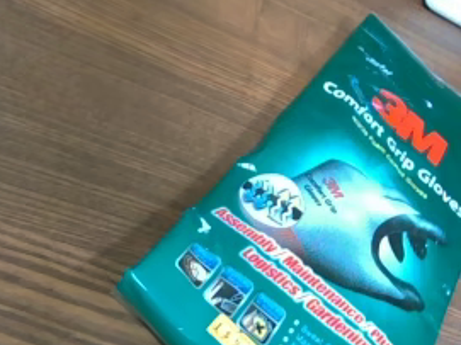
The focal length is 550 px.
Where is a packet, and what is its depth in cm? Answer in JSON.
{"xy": [288, 289], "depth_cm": 23.5}
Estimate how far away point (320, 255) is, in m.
0.249
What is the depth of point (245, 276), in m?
0.231
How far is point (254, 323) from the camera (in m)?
0.222
